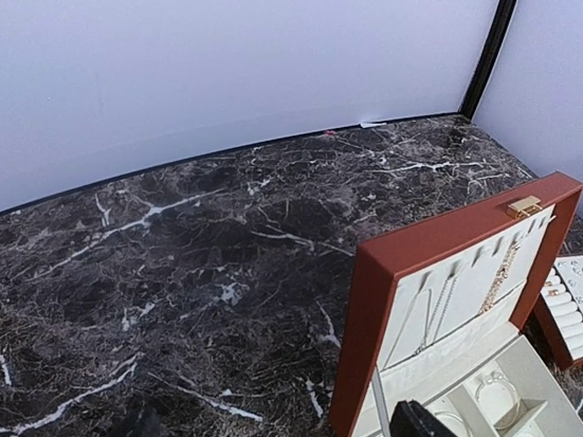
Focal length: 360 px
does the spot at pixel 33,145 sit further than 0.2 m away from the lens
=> Yes.
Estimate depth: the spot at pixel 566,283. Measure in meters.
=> Approximately 0.39 m.
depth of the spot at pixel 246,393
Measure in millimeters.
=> Approximately 308 mm.
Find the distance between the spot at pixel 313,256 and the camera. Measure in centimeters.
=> Approximately 44 cm.
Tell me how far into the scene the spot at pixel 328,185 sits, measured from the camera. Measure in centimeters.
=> Approximately 54 cm.
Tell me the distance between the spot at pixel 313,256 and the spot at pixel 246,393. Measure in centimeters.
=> Approximately 19 cm.
